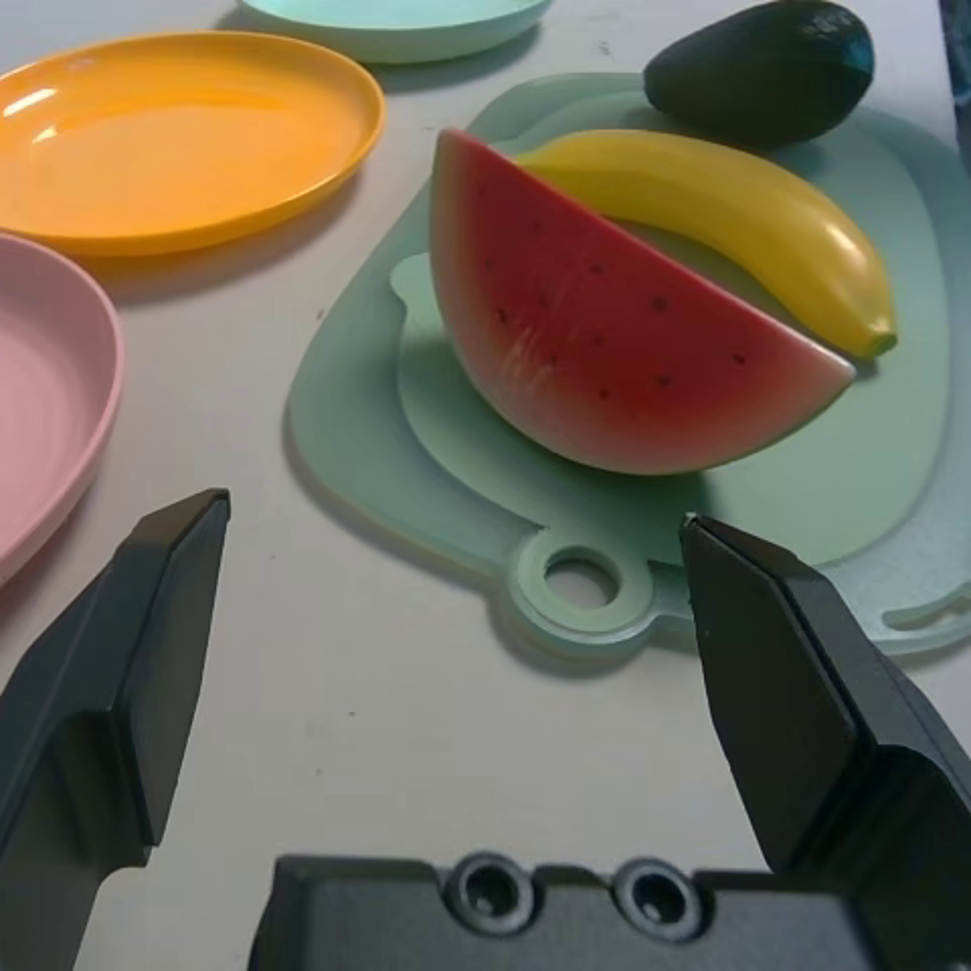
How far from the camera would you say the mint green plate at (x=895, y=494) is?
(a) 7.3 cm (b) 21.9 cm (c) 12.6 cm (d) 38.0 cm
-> (b)
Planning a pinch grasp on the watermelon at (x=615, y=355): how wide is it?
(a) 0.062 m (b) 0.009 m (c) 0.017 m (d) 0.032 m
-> (a)
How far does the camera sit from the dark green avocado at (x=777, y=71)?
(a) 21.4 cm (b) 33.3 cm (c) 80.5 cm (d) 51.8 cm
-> (b)
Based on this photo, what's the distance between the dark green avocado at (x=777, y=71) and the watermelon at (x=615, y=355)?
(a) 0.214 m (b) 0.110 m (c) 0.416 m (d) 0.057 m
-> (a)
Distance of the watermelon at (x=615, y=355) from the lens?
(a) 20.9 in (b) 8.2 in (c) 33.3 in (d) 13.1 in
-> (b)
